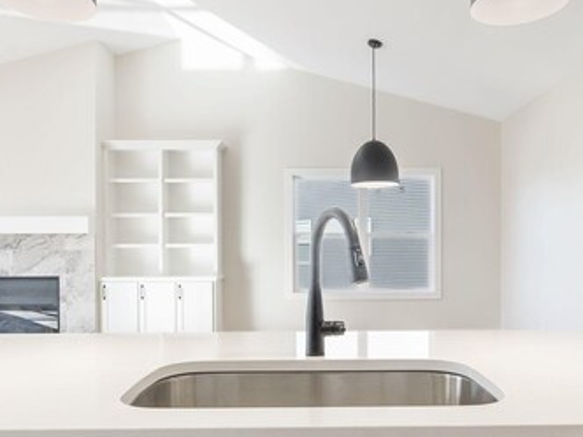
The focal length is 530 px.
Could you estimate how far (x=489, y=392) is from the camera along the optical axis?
45.6 inches

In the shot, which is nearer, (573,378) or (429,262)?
(573,378)

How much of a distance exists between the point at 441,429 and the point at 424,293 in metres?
5.17

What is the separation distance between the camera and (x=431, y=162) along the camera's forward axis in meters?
5.92

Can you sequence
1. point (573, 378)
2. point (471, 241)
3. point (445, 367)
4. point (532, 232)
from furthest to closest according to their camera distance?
point (471, 241) → point (532, 232) → point (445, 367) → point (573, 378)

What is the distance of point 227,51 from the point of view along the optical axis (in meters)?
6.15

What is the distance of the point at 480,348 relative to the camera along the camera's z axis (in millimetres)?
1482

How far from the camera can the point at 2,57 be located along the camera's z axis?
228 inches

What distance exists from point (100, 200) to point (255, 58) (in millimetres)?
2302

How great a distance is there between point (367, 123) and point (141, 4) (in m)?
2.57

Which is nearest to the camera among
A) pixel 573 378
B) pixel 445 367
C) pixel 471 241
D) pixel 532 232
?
pixel 573 378

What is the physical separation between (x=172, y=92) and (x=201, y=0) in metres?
1.66

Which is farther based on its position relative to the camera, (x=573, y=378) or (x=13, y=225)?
(x=13, y=225)

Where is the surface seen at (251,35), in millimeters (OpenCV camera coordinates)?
(-360, -1711, 5171)

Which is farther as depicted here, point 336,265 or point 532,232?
point 336,265

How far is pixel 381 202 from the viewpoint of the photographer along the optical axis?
6.00 m

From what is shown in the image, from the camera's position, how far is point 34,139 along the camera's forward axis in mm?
5786

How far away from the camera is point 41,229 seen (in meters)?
5.48

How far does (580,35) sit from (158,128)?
4339 millimetres

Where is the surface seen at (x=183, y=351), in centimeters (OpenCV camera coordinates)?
(-30, 38, 150)

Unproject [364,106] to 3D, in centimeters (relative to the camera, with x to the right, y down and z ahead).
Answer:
(83, -125, 602)

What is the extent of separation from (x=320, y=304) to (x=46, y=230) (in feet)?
15.5

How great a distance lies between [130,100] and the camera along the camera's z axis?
6231 millimetres
